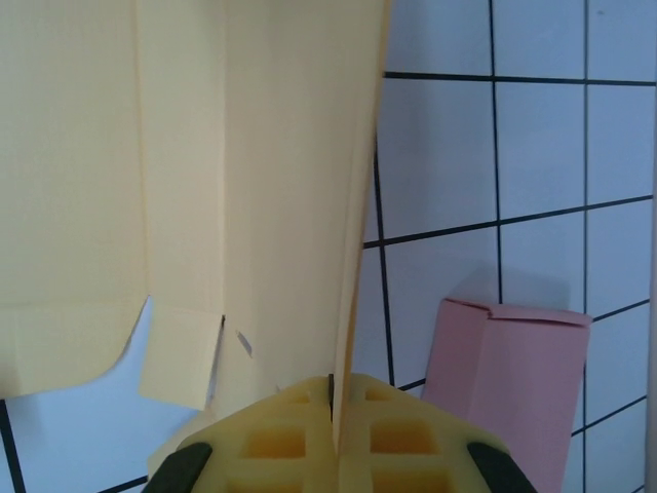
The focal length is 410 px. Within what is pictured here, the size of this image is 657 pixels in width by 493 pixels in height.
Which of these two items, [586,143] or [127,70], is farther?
[586,143]

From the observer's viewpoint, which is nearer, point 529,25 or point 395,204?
point 395,204

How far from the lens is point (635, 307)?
380mm

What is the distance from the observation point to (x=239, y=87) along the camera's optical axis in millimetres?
181

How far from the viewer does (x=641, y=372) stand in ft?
1.296

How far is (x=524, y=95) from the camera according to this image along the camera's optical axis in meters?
0.290

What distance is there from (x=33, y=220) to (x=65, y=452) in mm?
108

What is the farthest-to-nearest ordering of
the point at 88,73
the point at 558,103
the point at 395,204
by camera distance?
the point at 558,103, the point at 395,204, the point at 88,73

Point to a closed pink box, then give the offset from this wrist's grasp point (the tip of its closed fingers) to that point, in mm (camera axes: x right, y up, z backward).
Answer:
[503, 390], offset (107, -53, -158)

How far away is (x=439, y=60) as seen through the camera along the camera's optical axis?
10.08 inches

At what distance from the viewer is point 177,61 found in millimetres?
185

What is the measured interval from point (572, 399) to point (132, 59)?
336mm

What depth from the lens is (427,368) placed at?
277 millimetres

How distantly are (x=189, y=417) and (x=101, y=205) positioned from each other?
114 millimetres

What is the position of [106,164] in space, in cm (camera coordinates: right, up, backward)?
(-10.0, 3.9, -18.2)

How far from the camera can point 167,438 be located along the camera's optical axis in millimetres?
207

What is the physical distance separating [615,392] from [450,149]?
29.9 centimetres

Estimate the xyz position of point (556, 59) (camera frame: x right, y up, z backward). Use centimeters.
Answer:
(17.1, 14.4, -30.1)
